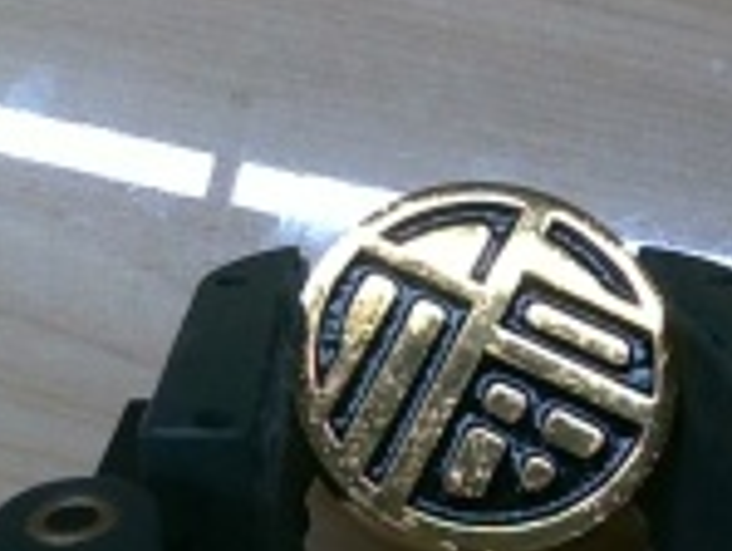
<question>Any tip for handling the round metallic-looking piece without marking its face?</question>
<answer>Hold it by the rim, gently.</answer>
<question>Checking: how far is the round black-and-gold embossed medallion seen at (x=483, y=371) from my camera right now? Measure in inches.</question>
<answer>3.4 inches</answer>
<question>Need depth of the point at (x=66, y=169) from the camera. Measure in inches.</question>
<answer>5.2 inches</answer>
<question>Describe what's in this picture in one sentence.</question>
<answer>A round gold and black piece with a raised character-like design sits between two dark gripper jaws, above a pale wood-grain surface with bright light reflections.</answer>
<question>depth from camera for the point at (x=71, y=120)
Measure in inches.</question>
<answer>5.2 inches</answer>
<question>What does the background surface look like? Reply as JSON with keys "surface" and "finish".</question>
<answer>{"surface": "pale wood grain", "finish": "glossy"}</answer>
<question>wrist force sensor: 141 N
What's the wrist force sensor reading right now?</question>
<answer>141 N</answer>
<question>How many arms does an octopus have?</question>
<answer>An octopus has eight arms.</answer>
